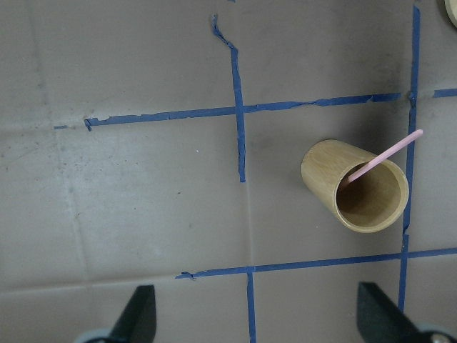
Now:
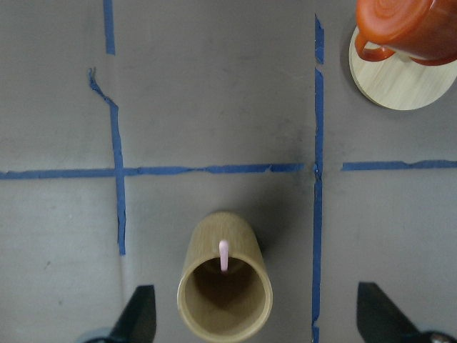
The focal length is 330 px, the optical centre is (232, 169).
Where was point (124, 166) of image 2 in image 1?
[243, 104]
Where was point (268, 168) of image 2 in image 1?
[370, 98]
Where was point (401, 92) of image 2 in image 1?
out of view
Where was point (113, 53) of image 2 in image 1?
[233, 1]
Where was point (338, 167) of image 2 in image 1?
[431, 94]
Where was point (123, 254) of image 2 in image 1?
[244, 181]
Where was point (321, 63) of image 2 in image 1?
[419, 0]
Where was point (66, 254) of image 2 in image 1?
[194, 184]
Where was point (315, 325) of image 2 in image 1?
[405, 233]
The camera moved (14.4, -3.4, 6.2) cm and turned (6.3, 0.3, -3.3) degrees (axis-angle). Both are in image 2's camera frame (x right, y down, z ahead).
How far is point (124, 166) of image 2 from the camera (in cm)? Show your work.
In image 1: (243, 104)
Lens distortion: small
Without the rotation = (243, 104) rotated by (-6.3, -0.3, 3.3) degrees = (244, 142)
Shift in x = 244 − 124 = 120 px
Pixels from centre = 244 − 232 = 12 px
Depth = (focal length × move right − pixels from centre × move ahead) / shift = (330 × 14.4 − 12 × 6.2) / 120 = (4752 − 74.4) / 120 = 4677.6 / 120 = 39.0 cm
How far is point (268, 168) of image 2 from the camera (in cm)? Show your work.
In image 1: (370, 98)
Lens distortion: small
Without the rotation = (370, 98) rotated by (-6.3, -0.3, 3.3) degrees = (369, 143)
Shift in x = 369 − 268 = 101 px
Pixels from centre = 369 − 232 = 137 px
Depth = (focal length × move right − pixels from centre × move ahead) / shift = (330 × 14.4 − 137 × 6.2) / 101 = (4752 − 849.4) / 101 = 3902.6 / 101 = 38.6 cm
